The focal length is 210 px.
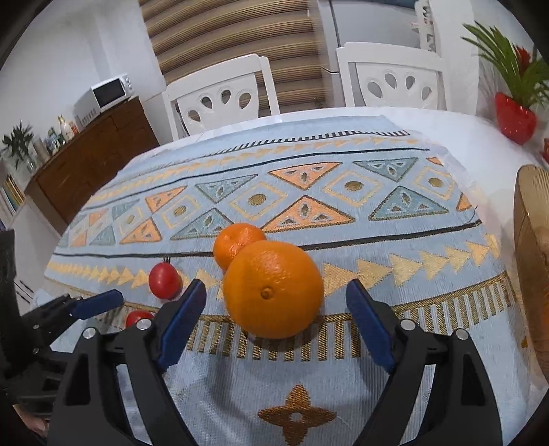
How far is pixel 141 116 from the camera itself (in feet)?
4.40

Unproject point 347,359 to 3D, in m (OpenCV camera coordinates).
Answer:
(0.044, 0.080, 0.105)

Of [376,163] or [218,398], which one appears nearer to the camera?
[218,398]

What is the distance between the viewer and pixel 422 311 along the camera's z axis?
0.355ft

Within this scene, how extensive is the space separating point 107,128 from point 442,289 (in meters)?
1.74

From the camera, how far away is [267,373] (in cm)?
10.9

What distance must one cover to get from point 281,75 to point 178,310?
1709mm

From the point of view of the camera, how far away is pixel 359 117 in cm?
34.7

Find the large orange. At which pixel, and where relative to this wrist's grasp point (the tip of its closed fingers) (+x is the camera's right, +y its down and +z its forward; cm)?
[273,290], offset (-0.2, -0.6, -3.2)

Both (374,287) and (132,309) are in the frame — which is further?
(132,309)

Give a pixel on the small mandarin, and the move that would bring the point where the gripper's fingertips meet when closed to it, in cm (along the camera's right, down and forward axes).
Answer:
[237, 242], offset (-2.8, -2.5, 2.0)

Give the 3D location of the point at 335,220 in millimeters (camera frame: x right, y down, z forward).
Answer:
(52, -6, 178)

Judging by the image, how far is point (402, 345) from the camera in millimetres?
60

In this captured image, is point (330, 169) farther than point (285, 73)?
No

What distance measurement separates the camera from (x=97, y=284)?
18.9 cm

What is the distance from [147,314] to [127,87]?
1921 mm

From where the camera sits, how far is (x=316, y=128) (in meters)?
0.33

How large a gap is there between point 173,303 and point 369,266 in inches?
5.10

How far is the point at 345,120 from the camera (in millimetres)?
340
